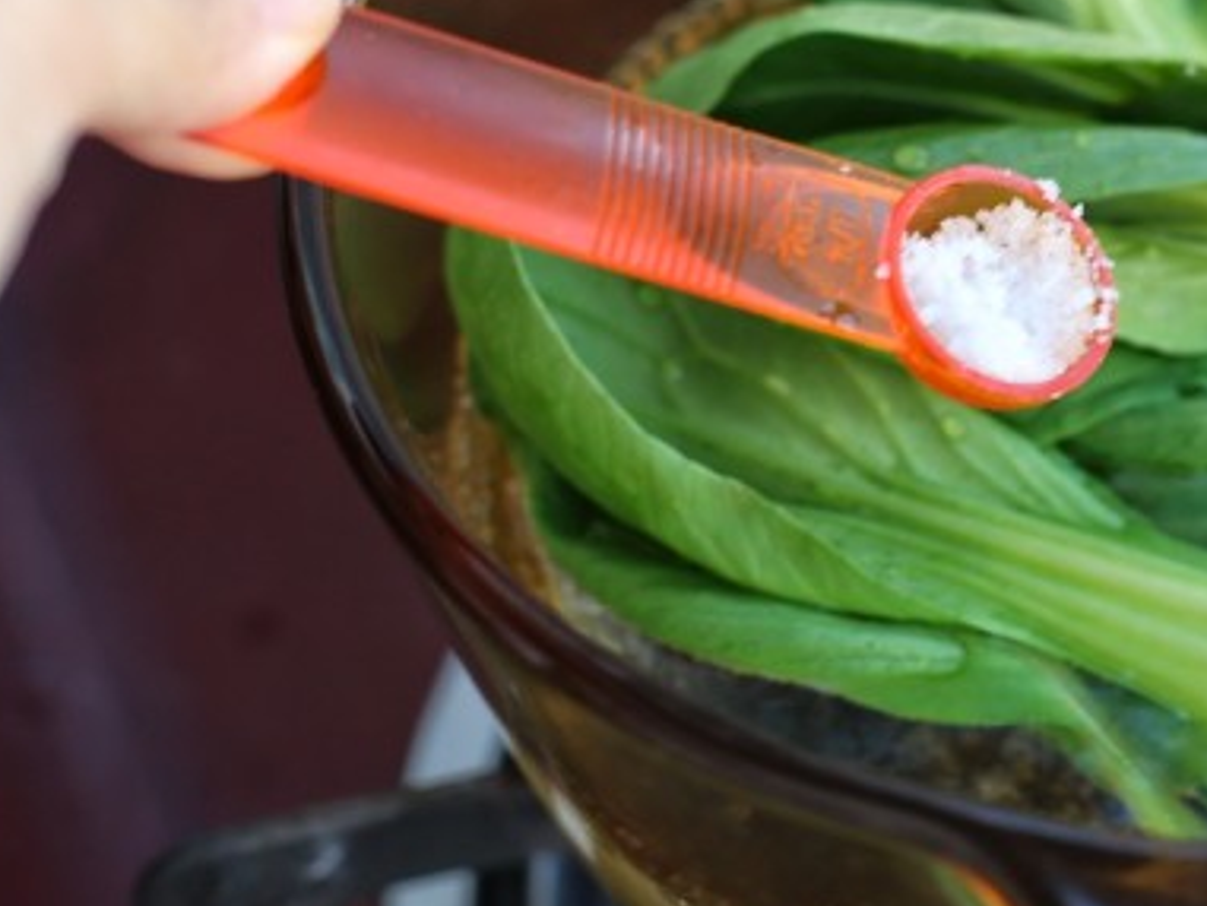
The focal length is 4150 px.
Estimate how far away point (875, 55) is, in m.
0.43
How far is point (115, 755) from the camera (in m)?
0.53
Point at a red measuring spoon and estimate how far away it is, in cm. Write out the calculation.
Pixel: (644, 191)
Opposite edges: (201, 134), (1107, 324)
Size in pixels = sqrt((1107 - 201)^2 + (324 - 134)^2) = 926 px
True size: about 8.6 cm
Depth = focal length * true size / size in pixels = 4150 * 8.6 / 926 = 38.5 cm
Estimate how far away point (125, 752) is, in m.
0.53
